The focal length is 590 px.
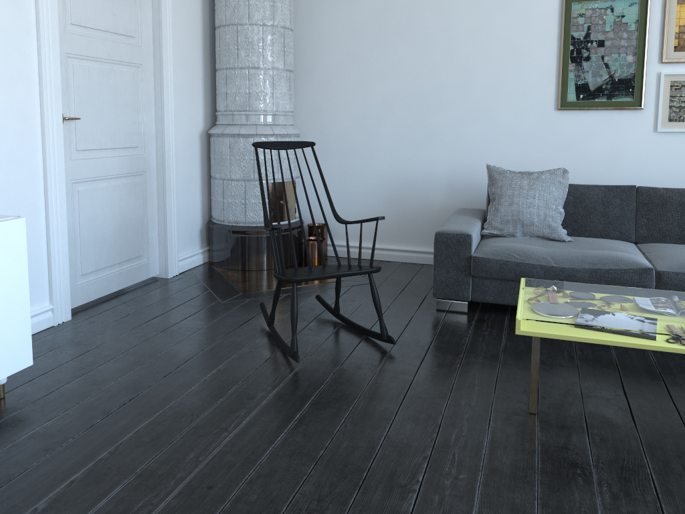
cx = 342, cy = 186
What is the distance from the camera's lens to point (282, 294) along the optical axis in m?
3.82

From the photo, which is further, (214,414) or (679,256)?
(679,256)

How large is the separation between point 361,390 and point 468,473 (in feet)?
2.19

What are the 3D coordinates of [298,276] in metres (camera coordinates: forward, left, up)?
(2.76, 0.21, -0.42)

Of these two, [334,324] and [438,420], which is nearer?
[438,420]

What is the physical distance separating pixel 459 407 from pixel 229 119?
282cm

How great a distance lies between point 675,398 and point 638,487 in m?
0.75

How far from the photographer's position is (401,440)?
2082 millimetres

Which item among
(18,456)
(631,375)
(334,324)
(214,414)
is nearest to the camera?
(18,456)

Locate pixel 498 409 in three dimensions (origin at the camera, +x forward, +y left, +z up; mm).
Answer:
(2312, -613, -876)

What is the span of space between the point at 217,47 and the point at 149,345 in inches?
94.4

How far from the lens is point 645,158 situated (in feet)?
13.5

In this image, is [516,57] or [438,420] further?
[516,57]

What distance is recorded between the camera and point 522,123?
4.35 m

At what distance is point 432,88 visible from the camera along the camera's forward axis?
4534 mm

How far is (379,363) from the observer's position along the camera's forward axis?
2.76 meters

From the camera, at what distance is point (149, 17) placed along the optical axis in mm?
3997

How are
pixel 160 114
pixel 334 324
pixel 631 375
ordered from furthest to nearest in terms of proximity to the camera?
pixel 160 114, pixel 334 324, pixel 631 375

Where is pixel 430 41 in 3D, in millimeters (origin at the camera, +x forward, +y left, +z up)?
(4505, -673, 1108)

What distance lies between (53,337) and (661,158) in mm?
3970

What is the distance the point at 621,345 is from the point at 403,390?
0.88m

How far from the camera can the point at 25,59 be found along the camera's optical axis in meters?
2.99

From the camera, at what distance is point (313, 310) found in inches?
138
